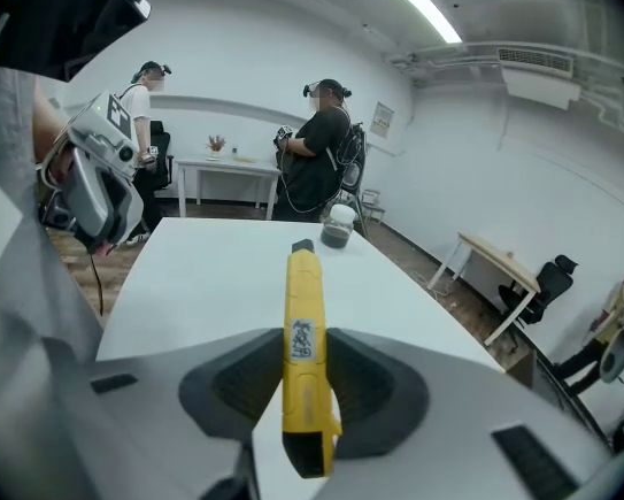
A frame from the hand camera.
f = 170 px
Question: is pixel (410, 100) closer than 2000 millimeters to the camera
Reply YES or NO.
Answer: NO

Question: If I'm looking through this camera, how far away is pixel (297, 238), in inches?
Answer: 18.1 inches

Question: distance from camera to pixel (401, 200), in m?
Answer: 3.069 meters

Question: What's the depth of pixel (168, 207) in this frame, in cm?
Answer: 192.6 centimeters

